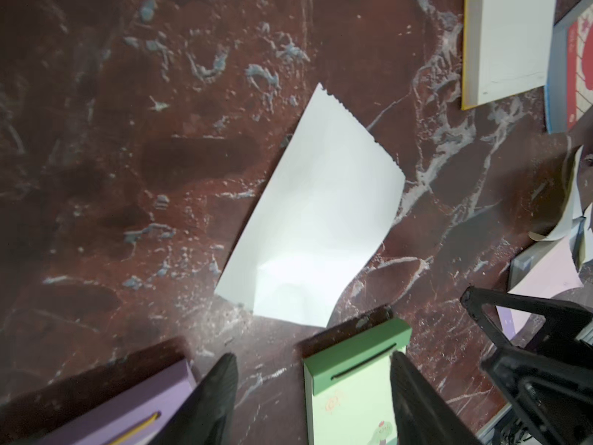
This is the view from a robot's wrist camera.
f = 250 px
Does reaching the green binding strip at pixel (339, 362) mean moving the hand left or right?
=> right
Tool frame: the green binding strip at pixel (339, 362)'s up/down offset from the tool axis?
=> 7.5 cm down
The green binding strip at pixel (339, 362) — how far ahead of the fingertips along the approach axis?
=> about 5.3 cm
